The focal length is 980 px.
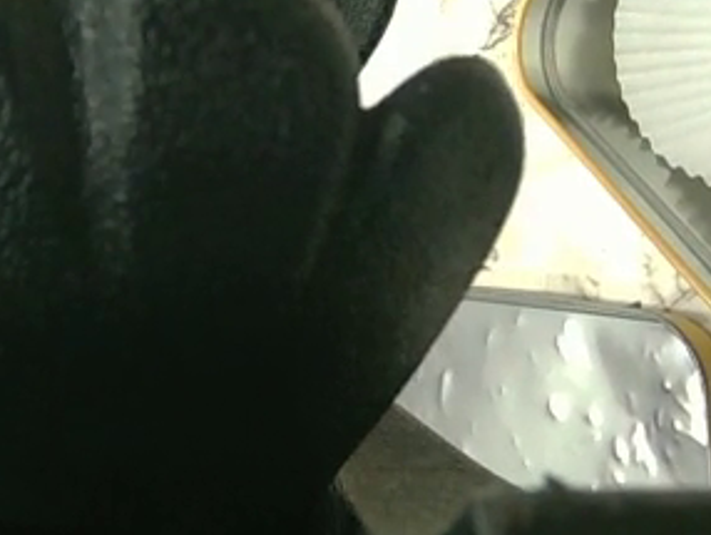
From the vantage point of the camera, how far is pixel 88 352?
0.196ft

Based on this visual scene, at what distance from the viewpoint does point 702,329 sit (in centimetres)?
27.4

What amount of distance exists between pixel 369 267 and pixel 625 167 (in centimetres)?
18.2

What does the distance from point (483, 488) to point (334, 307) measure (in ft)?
0.078

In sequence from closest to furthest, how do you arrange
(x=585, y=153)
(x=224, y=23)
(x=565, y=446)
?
(x=224, y=23) < (x=585, y=153) < (x=565, y=446)

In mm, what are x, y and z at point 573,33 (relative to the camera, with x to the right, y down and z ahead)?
(54, -59, 250)

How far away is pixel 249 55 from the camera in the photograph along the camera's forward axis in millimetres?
53

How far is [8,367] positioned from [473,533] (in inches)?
1.44

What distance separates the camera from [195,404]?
2.51 inches

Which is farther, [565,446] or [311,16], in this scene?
[565,446]

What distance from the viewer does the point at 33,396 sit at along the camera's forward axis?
2.41 inches

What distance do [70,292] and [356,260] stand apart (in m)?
0.018

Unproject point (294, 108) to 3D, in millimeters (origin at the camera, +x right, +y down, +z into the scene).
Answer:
(-4, -9, 55)

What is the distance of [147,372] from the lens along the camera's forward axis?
6.1 cm

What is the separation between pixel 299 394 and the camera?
6.6 cm

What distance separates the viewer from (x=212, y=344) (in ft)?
0.201

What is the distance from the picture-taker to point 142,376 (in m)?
0.062

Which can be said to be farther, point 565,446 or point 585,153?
point 565,446

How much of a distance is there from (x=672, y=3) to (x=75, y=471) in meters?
0.221

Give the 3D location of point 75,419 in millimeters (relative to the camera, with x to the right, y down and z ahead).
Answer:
(-18, 10, 63)

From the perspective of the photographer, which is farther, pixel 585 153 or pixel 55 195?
pixel 585 153

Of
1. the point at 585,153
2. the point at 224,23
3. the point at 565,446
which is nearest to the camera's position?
the point at 224,23

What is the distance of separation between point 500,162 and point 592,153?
0.574ft
